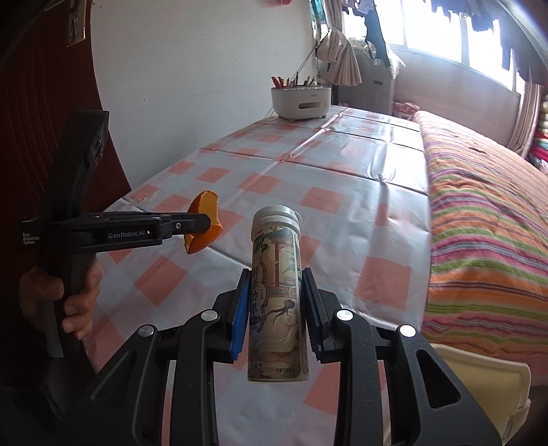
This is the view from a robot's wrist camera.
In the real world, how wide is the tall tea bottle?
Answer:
25 mm
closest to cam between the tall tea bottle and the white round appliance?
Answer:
The tall tea bottle
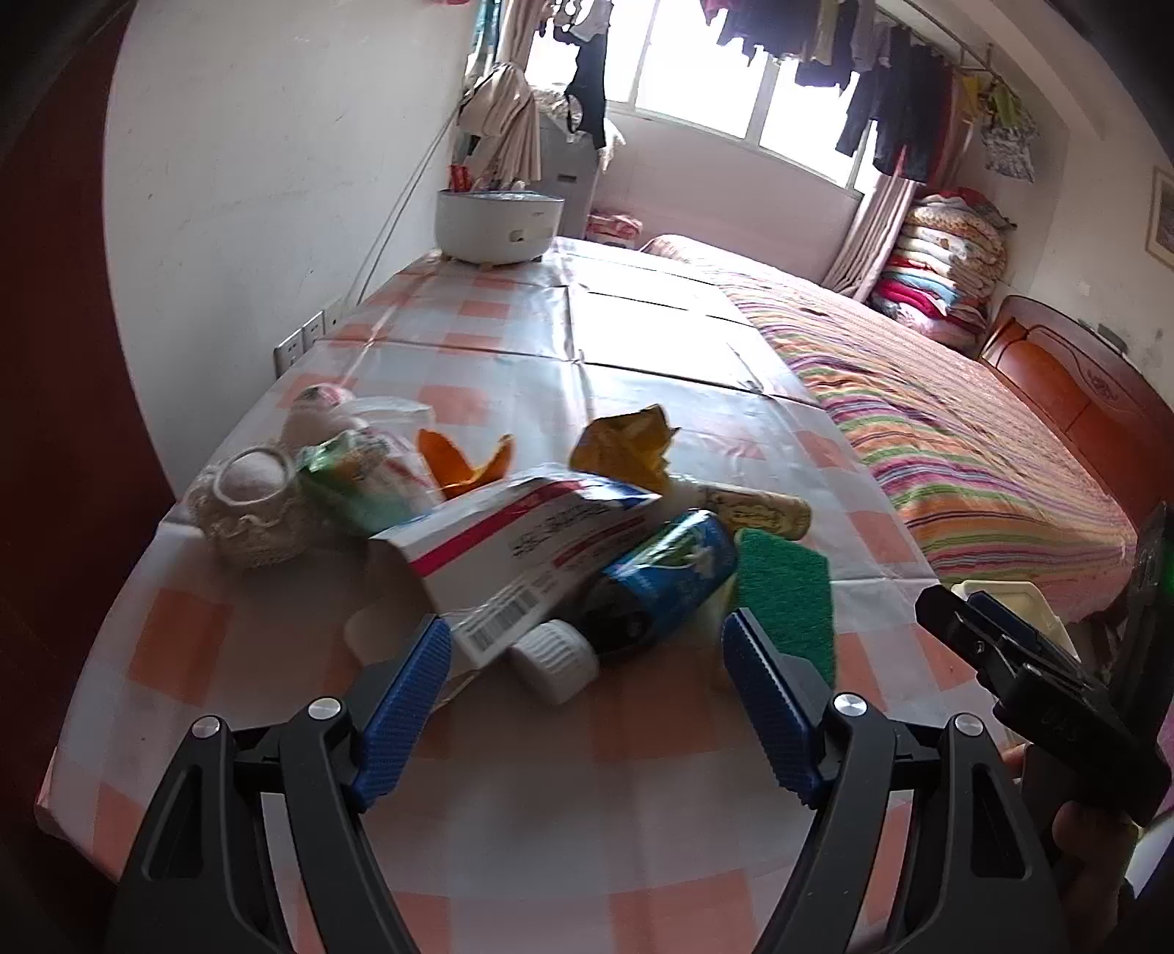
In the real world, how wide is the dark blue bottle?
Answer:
36 mm
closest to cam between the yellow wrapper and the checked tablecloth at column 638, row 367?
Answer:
The yellow wrapper
